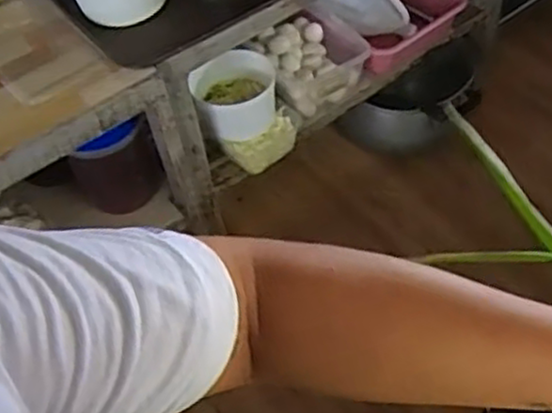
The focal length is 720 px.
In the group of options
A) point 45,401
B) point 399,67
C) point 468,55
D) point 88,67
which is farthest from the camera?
point 468,55

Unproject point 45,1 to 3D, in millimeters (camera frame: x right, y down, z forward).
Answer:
(-393, -352, 1285)

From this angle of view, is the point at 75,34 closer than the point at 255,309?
No

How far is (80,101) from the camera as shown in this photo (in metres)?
1.133

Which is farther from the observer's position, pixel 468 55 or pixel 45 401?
pixel 468 55

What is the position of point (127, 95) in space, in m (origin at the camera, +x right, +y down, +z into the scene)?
(-0.232, -0.175, 1.166)

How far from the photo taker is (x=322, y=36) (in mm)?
1615

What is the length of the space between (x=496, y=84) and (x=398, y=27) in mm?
293

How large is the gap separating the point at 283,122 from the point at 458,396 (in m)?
1.138

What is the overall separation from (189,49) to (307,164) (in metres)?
0.626

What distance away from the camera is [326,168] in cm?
176.2

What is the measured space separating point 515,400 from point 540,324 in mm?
45

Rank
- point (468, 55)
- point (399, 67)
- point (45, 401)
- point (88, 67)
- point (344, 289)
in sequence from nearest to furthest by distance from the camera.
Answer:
point (45, 401), point (344, 289), point (88, 67), point (399, 67), point (468, 55)

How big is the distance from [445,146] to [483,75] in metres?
0.228

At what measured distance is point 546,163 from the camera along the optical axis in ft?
5.612

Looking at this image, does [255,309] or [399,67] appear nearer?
[255,309]

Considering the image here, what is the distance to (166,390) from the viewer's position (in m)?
0.313

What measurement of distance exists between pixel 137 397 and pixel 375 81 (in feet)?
4.471

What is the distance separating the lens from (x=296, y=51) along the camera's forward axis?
5.203 ft

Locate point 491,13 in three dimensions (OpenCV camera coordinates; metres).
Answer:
(0.546, -0.488, 1.817)

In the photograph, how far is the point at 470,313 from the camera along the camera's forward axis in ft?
1.144

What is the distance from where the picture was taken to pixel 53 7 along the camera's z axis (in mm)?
1266

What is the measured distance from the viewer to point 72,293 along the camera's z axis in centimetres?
28.1
